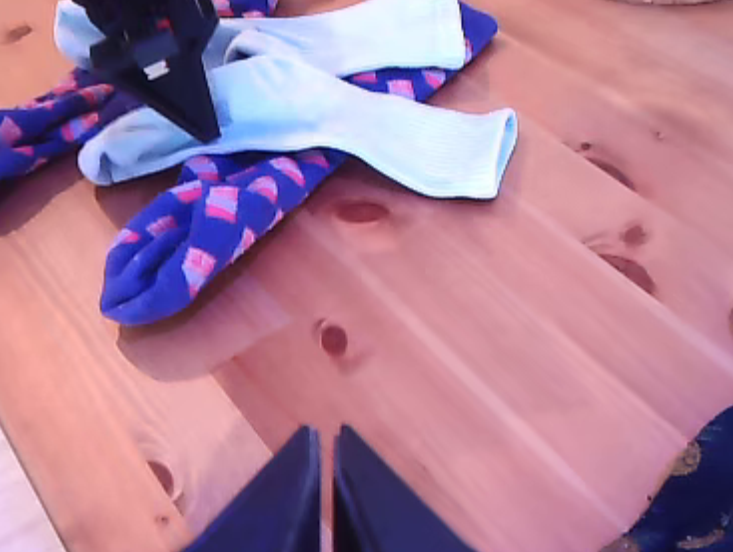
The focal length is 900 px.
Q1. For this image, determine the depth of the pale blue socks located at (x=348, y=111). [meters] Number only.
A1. 0.477

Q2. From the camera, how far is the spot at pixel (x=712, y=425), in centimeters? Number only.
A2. 34.8

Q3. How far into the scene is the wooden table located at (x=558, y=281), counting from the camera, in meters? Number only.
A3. 0.434

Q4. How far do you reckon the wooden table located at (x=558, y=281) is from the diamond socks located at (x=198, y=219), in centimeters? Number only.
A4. 17.1

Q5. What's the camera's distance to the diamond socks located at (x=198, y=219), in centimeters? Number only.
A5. 40.8

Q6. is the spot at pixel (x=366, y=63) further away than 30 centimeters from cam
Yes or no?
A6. Yes.

